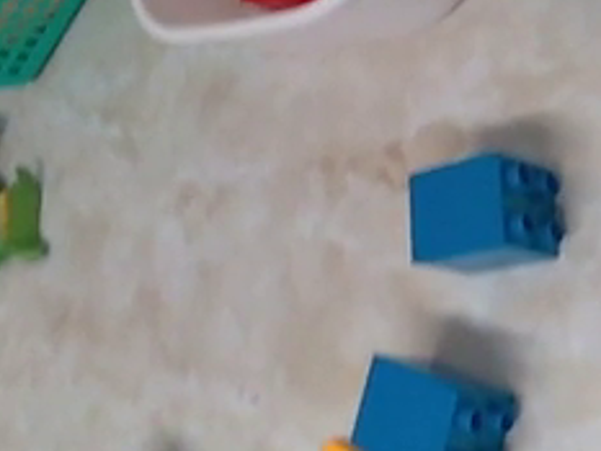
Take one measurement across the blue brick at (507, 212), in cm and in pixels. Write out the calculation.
Physical size ≈ 5.0 cm
Opposite edges: (412, 216), (562, 210)
Size in pixels = √((562 - 412)² + (216 - 210)²) = 150 px
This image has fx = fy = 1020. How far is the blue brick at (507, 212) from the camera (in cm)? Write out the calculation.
Distance from the camera = focal length × physical size / size in pixels = 1020 × 5.0 / 150 = 34.0 cm
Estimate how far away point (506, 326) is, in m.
0.347
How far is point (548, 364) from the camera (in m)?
0.333
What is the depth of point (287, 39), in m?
0.395
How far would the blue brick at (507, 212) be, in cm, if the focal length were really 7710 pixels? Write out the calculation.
Distance from the camera = focal length × physical size / size in pixels = 7710 × 5.0 / 150 = 257.0 cm
